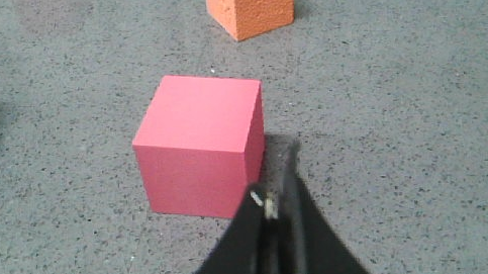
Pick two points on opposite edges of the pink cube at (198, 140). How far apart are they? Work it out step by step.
Physical size ≈ 8.2 cm
Opposite edges: (194, 214), (202, 78)
Size in pixels = √((202 − 194)² + (214 − 78)²) = 136 px
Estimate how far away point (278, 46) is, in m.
0.438
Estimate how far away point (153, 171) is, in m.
0.280
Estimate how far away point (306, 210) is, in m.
0.096
